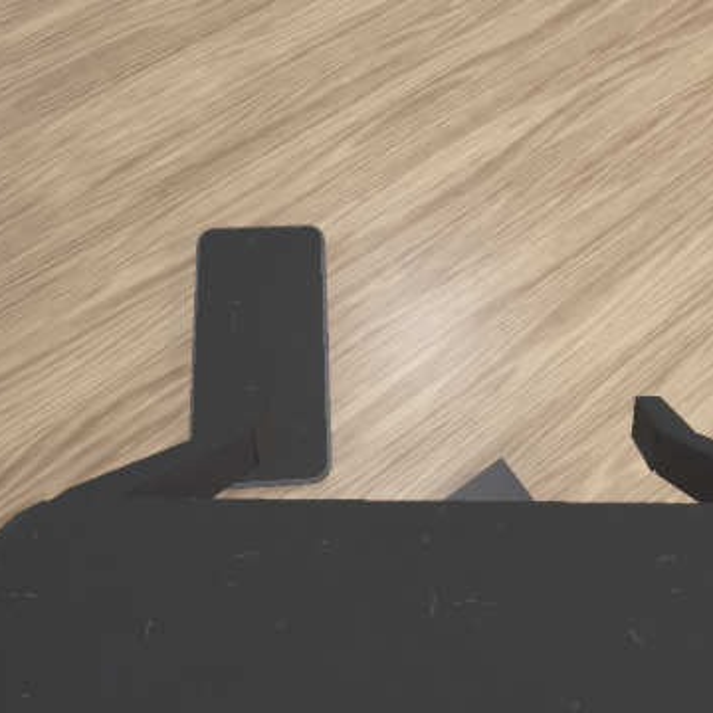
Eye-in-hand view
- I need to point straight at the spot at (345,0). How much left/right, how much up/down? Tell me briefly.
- Approximately 7.7cm left and 15.5cm up.
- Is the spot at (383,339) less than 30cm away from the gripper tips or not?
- Yes.
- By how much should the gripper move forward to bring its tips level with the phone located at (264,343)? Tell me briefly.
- 18.5cm along the approach axis.
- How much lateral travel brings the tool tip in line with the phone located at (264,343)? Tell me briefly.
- Should be 10.5cm left.
